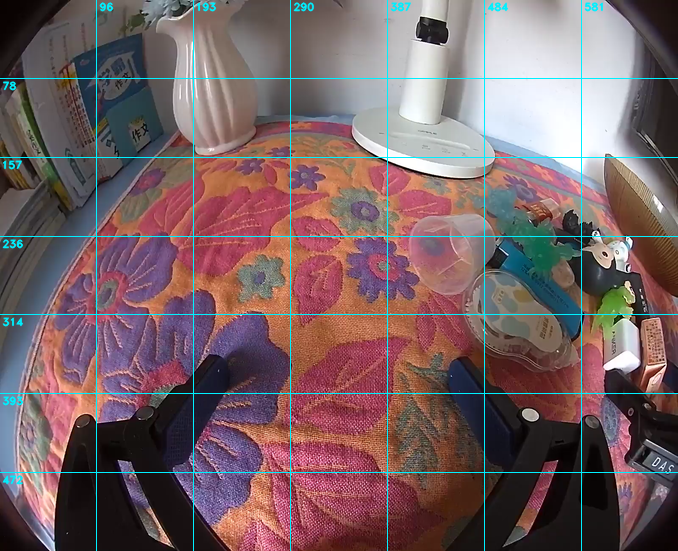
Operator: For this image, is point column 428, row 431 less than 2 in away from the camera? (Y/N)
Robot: N
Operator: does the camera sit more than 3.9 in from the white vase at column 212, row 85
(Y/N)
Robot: Y
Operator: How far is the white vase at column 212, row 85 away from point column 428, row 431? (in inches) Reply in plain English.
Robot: The direct distance between the white vase at column 212, row 85 and point column 428, row 431 works out to 11.7 in.
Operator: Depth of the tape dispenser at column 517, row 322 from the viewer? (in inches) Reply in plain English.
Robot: The tape dispenser at column 517, row 322 has a depth from the camera of 4.1 in.
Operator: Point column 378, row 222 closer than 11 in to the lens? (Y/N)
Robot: Y
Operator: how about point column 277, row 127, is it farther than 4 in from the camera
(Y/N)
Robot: Y
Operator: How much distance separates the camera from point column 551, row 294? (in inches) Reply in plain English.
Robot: The camera sees point column 551, row 294 at a depth of 4.6 in.
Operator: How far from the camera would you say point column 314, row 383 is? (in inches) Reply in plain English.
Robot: The distance from the camera to point column 314, row 383 comes out to 4.1 in.
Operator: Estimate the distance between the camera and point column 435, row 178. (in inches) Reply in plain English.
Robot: From where the picture was taken, point column 435, row 178 is about 7.8 in away.
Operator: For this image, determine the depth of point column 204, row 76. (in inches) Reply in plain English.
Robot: Seen from the camera, point column 204, row 76 lies at a depth of 6.3 in.
